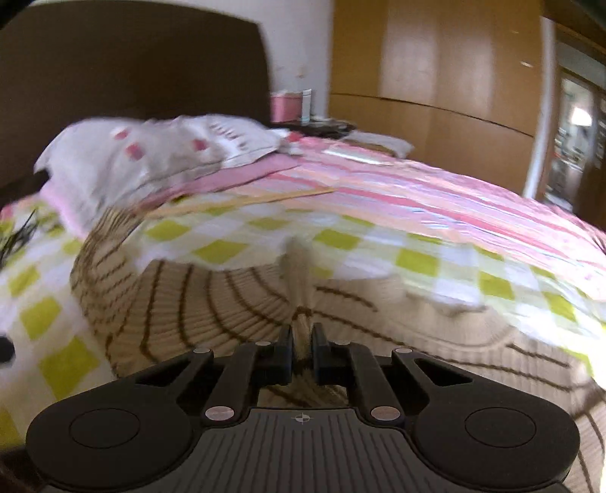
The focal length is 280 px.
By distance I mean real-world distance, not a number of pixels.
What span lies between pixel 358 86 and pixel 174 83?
1.565m

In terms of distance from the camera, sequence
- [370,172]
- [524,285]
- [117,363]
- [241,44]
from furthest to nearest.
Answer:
[241,44] → [370,172] → [524,285] → [117,363]

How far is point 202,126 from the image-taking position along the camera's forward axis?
62.2 centimetres

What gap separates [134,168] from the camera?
41.0 centimetres

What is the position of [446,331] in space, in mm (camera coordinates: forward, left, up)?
(225, -128, -62)

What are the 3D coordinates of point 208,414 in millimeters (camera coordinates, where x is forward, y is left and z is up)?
(55, 22, -34)

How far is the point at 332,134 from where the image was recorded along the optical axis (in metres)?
1.315

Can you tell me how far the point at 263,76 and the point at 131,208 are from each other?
1.130 meters

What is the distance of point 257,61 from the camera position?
1093mm

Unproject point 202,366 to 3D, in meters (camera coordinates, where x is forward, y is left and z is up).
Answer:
(0.076, 0.030, -0.031)

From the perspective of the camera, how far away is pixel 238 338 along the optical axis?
0.684ft

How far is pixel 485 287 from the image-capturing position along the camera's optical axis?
297 mm

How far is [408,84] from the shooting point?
1.673 meters

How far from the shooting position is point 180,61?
770 mm

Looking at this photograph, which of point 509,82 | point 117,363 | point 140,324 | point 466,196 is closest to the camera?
point 117,363

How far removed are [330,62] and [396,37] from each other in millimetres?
581

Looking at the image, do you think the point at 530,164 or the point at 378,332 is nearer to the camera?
the point at 378,332

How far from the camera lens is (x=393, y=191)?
64.5cm

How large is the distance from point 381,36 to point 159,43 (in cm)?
169.5

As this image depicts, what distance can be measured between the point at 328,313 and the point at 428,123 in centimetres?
204.6

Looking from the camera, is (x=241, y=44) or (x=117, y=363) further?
(x=241, y=44)

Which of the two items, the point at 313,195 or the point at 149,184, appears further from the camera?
the point at 313,195

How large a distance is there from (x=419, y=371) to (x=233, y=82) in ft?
4.252
